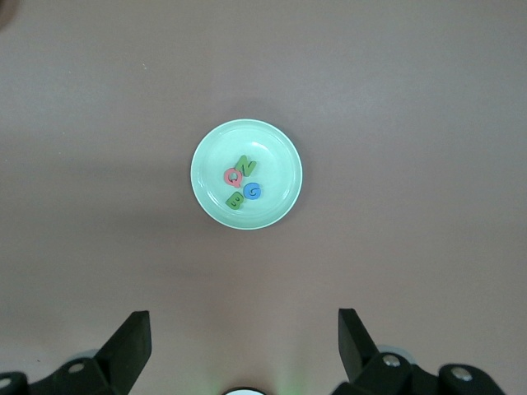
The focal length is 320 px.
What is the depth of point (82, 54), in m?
0.551
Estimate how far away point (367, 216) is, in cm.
60.1
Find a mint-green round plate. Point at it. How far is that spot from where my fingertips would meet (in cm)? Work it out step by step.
Where the fingertips would meet: pixel (244, 314), depth ≈ 16.4 cm
Mint-green round plate: pixel (253, 139), depth ≈ 57.2 cm
Forward = object depth - fingertip depth = 57.2 - 16.4 = 40.8 cm
Right of the fingertips ≈ -1.1 cm
Down from the fingertips ≈ -16.6 cm
Straight-line distance = √(forward² + right² + down²) = √(40.8² + (-1.1)² + (-16.6)²) = 44.1 cm
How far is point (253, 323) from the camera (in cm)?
65.7
